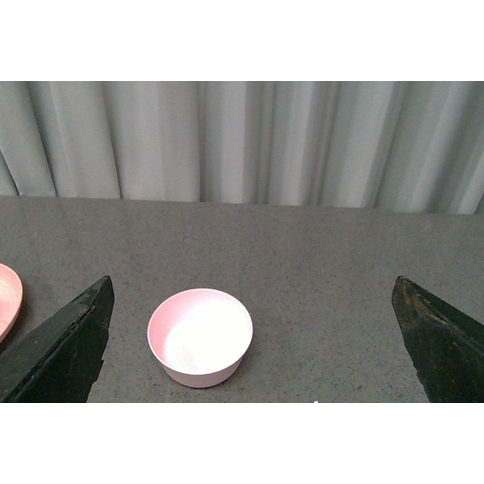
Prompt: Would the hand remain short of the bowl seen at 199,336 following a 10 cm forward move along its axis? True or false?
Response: True.

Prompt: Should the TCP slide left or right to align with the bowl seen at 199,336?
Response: Left.

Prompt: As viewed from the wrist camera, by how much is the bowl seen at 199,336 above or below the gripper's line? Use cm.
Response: 29.0 cm down.

